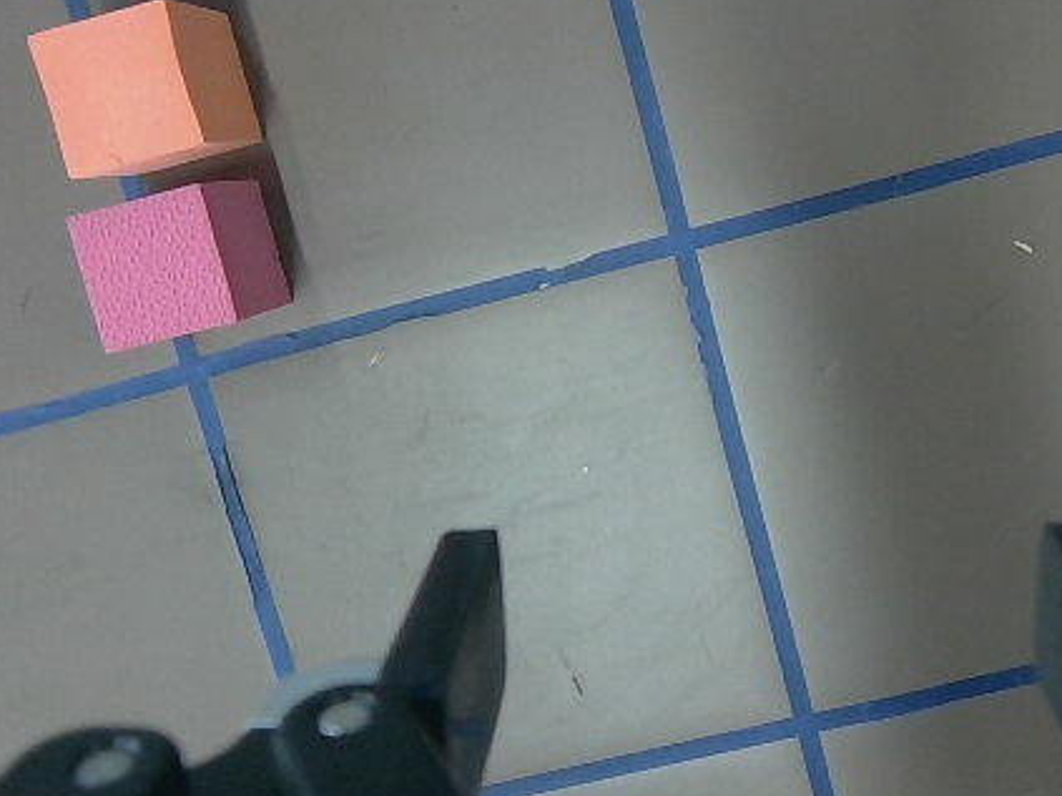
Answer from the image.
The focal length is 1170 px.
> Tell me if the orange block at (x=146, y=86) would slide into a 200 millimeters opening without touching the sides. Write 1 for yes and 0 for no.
1
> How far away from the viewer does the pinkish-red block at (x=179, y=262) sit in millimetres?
~490 millimeters
